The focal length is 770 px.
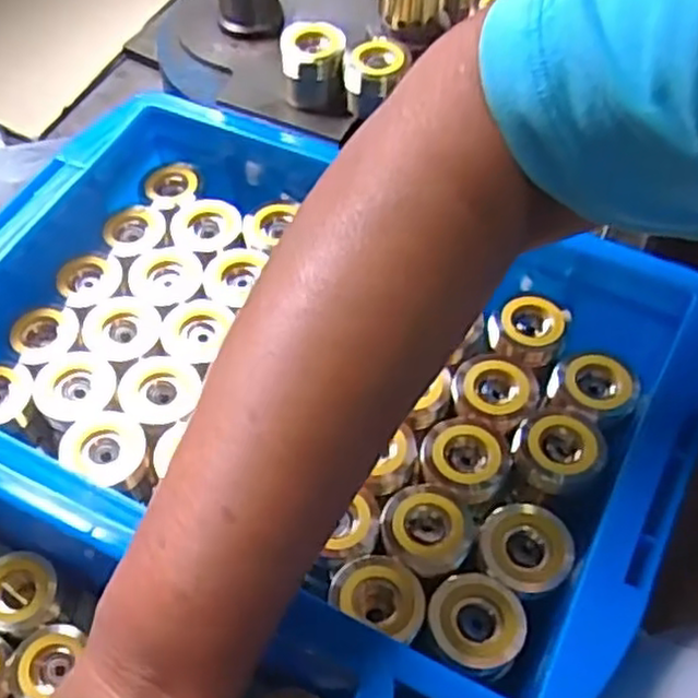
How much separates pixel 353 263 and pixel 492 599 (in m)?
0.16

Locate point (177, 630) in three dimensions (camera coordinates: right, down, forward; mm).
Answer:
(-52, 85, 219)

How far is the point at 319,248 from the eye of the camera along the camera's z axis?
0.871 ft

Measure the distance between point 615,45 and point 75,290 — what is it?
29.5 centimetres

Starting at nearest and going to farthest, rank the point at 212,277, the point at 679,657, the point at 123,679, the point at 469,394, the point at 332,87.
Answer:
the point at 123,679
the point at 679,657
the point at 469,394
the point at 212,277
the point at 332,87

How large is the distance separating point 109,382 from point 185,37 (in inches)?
11.46

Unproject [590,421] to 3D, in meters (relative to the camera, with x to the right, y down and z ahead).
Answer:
(0.117, 0.037, 0.384)

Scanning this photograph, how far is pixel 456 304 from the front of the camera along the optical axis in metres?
0.27

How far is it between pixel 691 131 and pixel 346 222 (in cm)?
10.5

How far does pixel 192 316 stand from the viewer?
0.41m

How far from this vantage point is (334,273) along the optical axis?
257 mm

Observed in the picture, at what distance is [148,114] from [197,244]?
85 mm

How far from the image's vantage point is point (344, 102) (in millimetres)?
509

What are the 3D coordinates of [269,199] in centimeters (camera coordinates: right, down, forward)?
(-5.0, -8.8, 47.4)

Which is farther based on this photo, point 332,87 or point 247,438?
point 332,87

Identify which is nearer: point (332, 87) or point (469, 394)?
point (469, 394)

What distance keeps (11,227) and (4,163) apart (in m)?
0.13

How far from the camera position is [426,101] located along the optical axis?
27.3 cm

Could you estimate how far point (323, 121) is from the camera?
1.663ft

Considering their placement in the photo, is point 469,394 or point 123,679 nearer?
point 123,679

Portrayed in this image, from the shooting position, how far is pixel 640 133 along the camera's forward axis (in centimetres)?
24.8

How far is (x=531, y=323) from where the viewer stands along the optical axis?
413 mm

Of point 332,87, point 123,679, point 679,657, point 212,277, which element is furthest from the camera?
point 332,87
